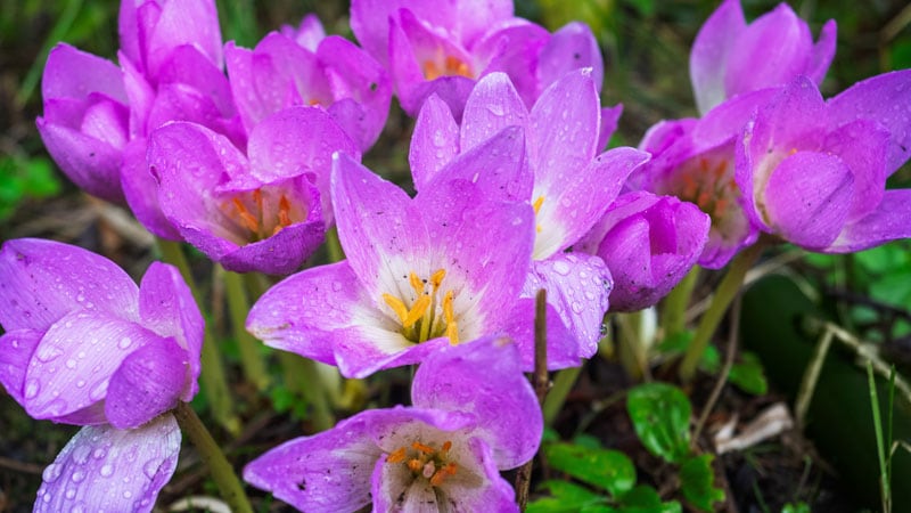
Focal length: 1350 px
Between the open flower at pixel <402, 273> and the dry stick at pixel <722, 373>, which is further from where the shot was taken?
Answer:
dry stick
Give me the range from the camera to the autumn crocus bloom at pixel <541, 186>. [centimeters]
Answer:
33.5
Can you estimate how far the autumn crocus bloom at pixel <541, 186> is from the open flower at pixel <402, 273> in centimeters?
Answer:
4.4
What is the distance between the camera and the pale lavender petal at pixel <79, 363> in centimeters?
Answer:
29.1
Determine whether the magenta petal at pixel <173, 315> is positioned at a distance of less than 20 cm from the camera. True or false?
Answer:
False.
I'm trying to figure out if the point at <740, 55> or the point at <813, 179> is closer to the camera. Which?
Answer:
point at <813, 179>
how far is the pale lavender petal at pixel <79, 363> from the magenta petal at pixel <173, 315> in real life
[centimeters]
Answer:
2.2
